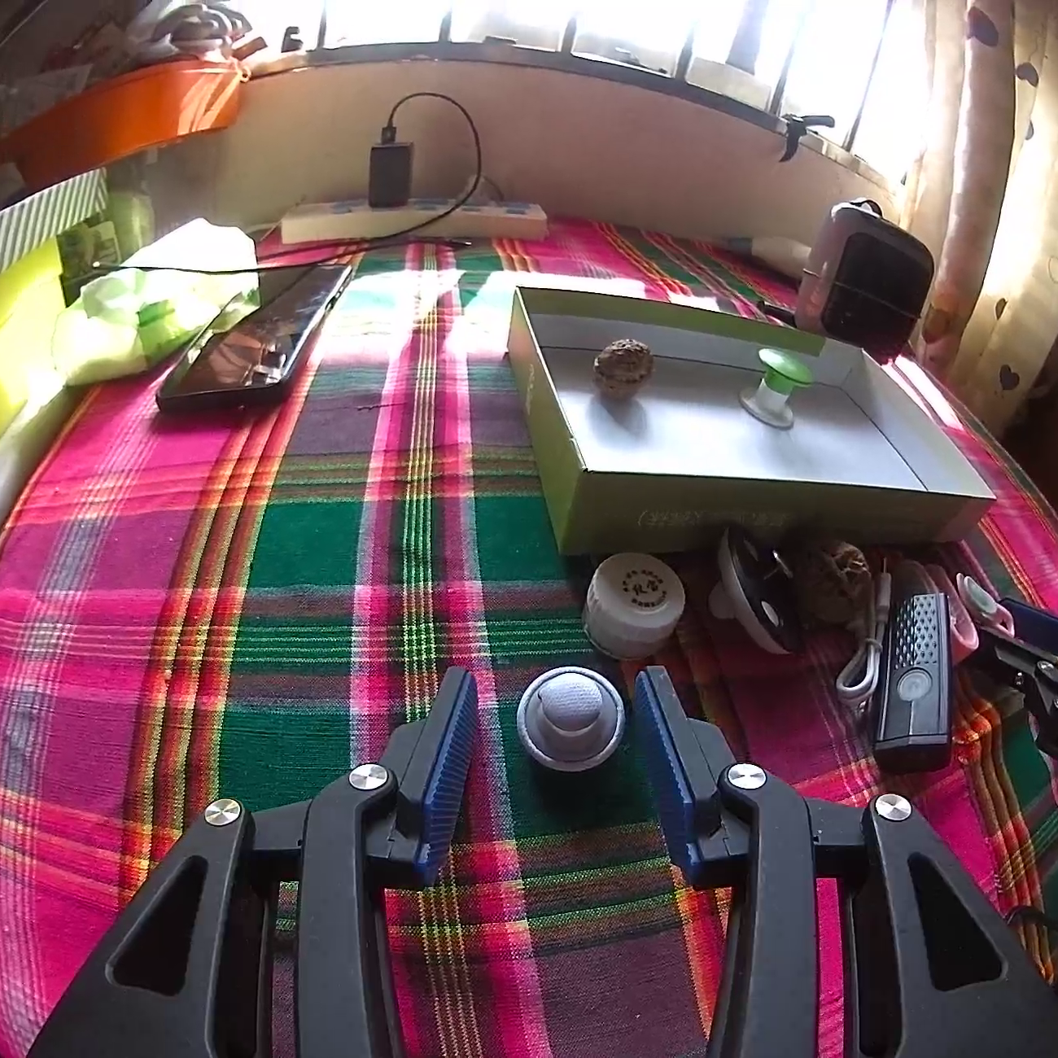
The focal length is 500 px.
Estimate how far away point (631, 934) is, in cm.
9.3
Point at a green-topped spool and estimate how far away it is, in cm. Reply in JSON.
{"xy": [778, 382], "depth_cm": 23.2}
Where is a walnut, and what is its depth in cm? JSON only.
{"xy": [623, 367], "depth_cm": 20.9}
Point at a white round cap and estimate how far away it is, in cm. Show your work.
Position in the image: (634, 605)
Edges: (609, 655), (654, 558)
Size in the image = √((654 - 609)² + (655 - 558)²) = 107 px
True size ≈ 3.1 cm
Distance = focal length · true size / size in the image = 500 · 3.1 / 107 = 14.5 cm
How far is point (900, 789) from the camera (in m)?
0.123
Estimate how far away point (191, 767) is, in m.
0.098
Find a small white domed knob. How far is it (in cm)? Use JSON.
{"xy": [570, 719], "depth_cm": 10.1}
